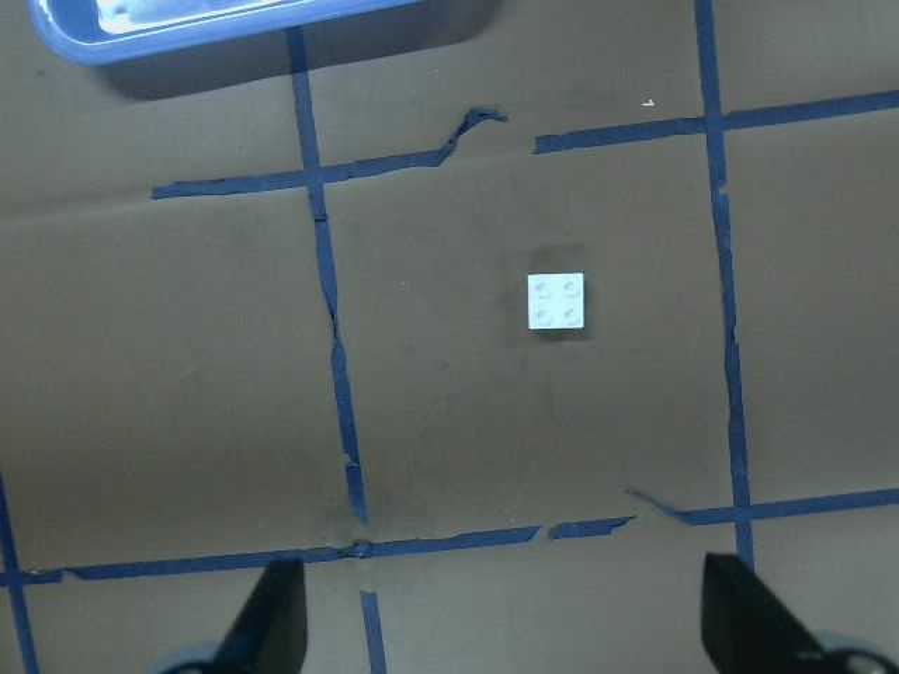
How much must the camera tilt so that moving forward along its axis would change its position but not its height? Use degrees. approximately 83°
